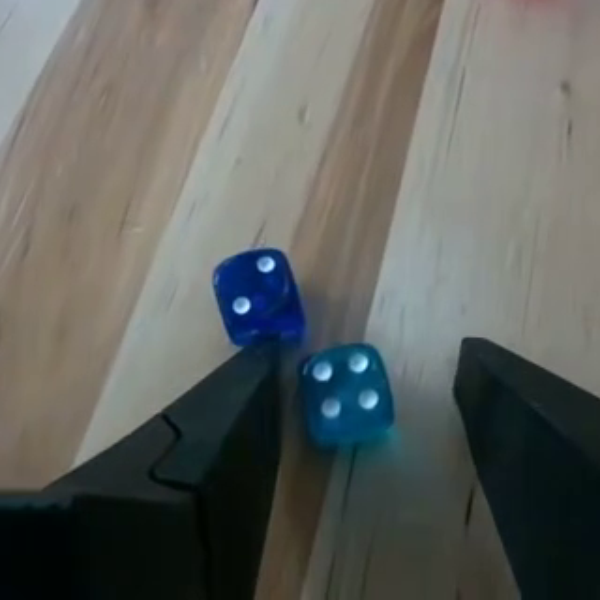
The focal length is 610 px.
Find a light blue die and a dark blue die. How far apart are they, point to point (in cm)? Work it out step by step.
Light blue die: pixel (349, 396), depth ≈ 9.1 cm
Dark blue die: pixel (257, 297), depth ≈ 9.3 cm
Gap in the image plane ≈ 2.0 cm
Depth gap = 9.3 - 9.1 = 0.2 cm
Straight-line distance = sqrt(gap in the image plane^2 + depth gap^2) = sqrt(2.0^2 + 0.2^2) = 2.0 cm
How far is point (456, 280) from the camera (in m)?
0.10
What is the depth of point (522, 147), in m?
0.11
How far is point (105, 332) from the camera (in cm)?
10.3
